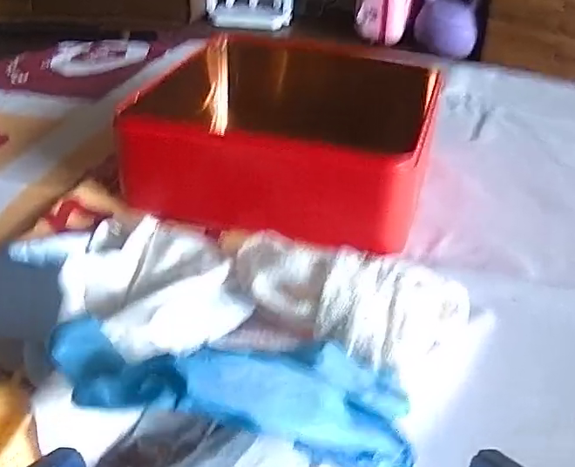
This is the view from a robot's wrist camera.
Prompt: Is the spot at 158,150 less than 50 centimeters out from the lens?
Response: yep

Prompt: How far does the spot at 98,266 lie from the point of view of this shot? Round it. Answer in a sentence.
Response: From the viewpoint of this photo, the spot at 98,266 is 29 centimeters away.

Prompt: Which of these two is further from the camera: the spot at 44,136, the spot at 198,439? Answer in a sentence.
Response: Given the spot at 44,136 and the spot at 198,439, the farther one from the lens is the spot at 44,136.

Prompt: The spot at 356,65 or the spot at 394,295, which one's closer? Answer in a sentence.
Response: The spot at 394,295 and the spot at 356,65 differ in depth, and the closer of them is the spot at 394,295.

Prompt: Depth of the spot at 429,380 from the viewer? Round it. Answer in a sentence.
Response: Seen from the camera, the spot at 429,380 lies at a depth of 29 centimeters.

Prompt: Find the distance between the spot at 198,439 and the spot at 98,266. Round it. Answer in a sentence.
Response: The real-world distance between the spot at 198,439 and the spot at 98,266 is approximately 10 centimeters.

